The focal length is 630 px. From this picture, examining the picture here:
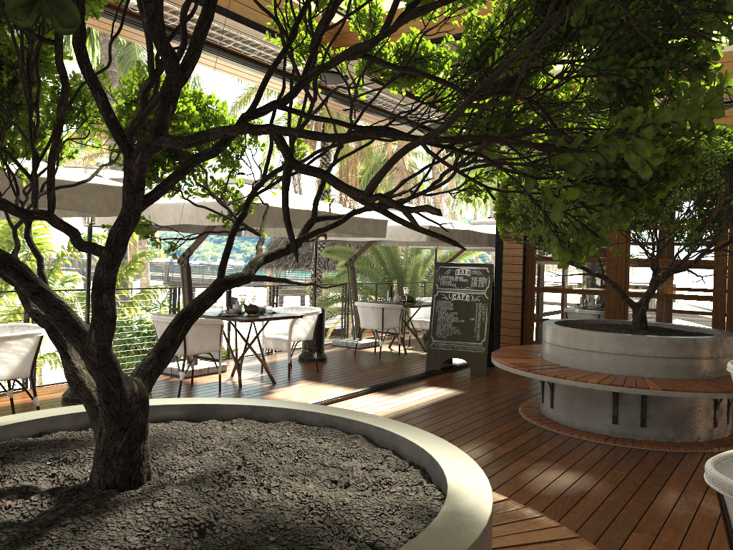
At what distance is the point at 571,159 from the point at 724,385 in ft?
16.1

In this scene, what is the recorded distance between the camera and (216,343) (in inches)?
255

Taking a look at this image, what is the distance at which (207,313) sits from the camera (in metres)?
7.04

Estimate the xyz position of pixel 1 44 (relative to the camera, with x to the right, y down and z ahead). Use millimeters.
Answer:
(-1350, -808, 2345)

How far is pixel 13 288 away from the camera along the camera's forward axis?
12273mm

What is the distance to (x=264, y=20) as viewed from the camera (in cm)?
445

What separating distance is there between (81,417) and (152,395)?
430 cm

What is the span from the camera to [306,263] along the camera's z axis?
25.3 m

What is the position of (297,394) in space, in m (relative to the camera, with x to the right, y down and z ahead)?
(-0.71, 1.34, 6.50)

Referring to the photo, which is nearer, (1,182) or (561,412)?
(1,182)

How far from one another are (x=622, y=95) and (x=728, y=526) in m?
1.33

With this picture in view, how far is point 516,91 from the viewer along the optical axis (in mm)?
598

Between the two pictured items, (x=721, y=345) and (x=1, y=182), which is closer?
(x=1, y=182)

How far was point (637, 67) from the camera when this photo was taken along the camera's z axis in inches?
57.7

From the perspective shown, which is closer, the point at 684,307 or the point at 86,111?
the point at 86,111

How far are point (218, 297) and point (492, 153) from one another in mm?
1042

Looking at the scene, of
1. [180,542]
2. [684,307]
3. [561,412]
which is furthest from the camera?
[684,307]

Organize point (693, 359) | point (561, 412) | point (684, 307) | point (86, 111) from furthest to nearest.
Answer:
point (684, 307) → point (561, 412) → point (693, 359) → point (86, 111)

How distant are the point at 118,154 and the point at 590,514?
3.09 meters

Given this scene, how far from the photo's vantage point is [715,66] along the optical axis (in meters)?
1.39

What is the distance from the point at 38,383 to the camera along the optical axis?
12564mm

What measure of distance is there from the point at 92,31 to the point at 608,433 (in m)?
15.4

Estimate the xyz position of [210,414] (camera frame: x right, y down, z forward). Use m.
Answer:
(-0.57, 0.55, 2.31)
